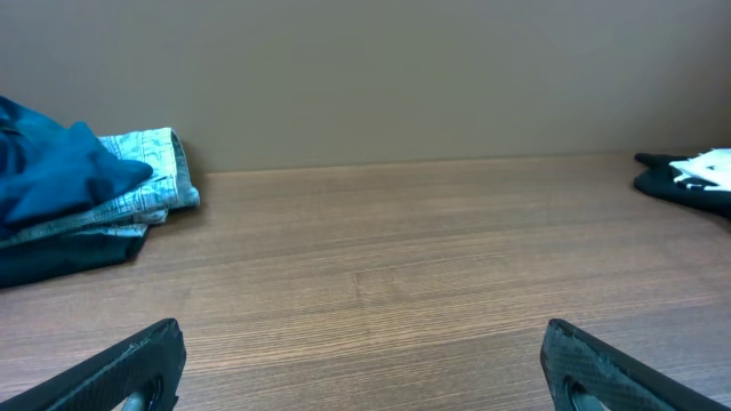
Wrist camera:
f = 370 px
Figure out whether pixel (67, 151) or pixel (651, 170) is nearer the camera.
pixel (67, 151)
Figure out whether pixel (392, 296) or pixel (367, 127) is nearer the camera.
pixel (392, 296)
Figure out whether pixel (573, 96) or pixel (157, 252) is nearer the camera.
pixel (157, 252)
How distant is pixel (135, 276) from pixel (573, 96)?
roughly 70.9 cm
What is the distance between the camera and pixel (135, 276)?
roughly 36.9 cm
How far off is pixel (392, 296) from pixel (651, 170)?
roughly 56.1 cm
Estimate how far pixel (367, 127) lies from pixel (67, 151) in the physical scene.
roughly 39.1 cm
